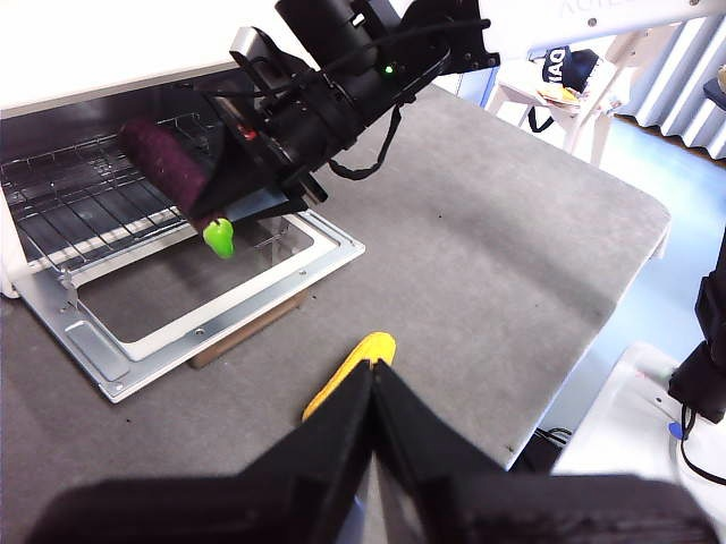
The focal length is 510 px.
Query: What's the range from the camera to pixel [499, 252]?
a: 1.641 m
b: 0.687 m
c: 0.444 m
d: 1.062 m
Result: b
Query: Give the depth of pixel [361, 371] relative to the camera.
a: 0.171 m
b: 0.087 m
c: 0.122 m
d: 0.241 m
Result: c
Query: Estimate depth: pixel [630, 141].
a: 3.109 m
b: 1.993 m
Result: a
Query: Say whether pixel [320, 450] is located less than 0.17 m from the camera that shot this.
a: No
b: Yes
Result: b
Query: Straight-line distance, pixel [499, 252] to pixel [563, 76]?
a: 0.745 m
b: 1.588 m
Result: b
Query: need distance pixel [320, 450] to pixel [186, 132]
a: 1.320 m
b: 0.659 m
Result: b
